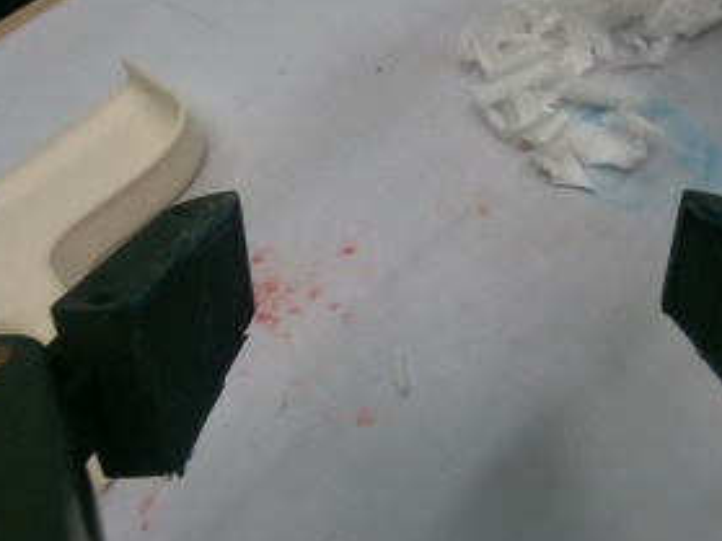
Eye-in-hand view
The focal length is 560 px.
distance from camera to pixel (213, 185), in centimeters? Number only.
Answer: 22.9
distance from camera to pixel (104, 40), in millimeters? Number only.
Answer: 344
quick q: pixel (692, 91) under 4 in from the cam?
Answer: Nope
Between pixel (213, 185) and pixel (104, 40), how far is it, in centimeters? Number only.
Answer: 17.7
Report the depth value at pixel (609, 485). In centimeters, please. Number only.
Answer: 12.0
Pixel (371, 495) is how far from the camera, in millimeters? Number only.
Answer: 138
